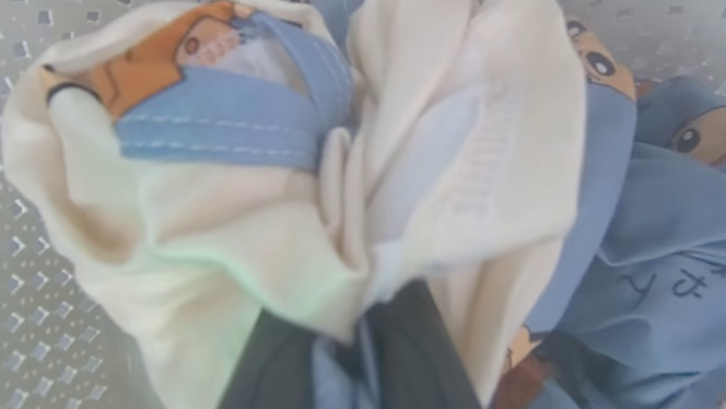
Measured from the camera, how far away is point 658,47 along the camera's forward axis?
19.5 centimetres

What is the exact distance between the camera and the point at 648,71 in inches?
8.12

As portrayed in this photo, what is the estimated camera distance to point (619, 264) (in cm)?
16.2

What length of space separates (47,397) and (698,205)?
0.203 m

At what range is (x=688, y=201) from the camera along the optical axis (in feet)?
0.526

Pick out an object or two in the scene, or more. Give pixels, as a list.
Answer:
- cream garment [432, 158]

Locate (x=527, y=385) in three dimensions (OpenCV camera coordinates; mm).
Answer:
(53, 57, 184)

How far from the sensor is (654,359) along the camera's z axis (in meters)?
0.154

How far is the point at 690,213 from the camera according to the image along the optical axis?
0.519 ft

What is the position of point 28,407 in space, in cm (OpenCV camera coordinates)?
(-9.8, 5.9, 16.7)

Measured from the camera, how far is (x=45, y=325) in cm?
17.3

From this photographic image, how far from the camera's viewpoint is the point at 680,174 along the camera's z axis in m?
0.167
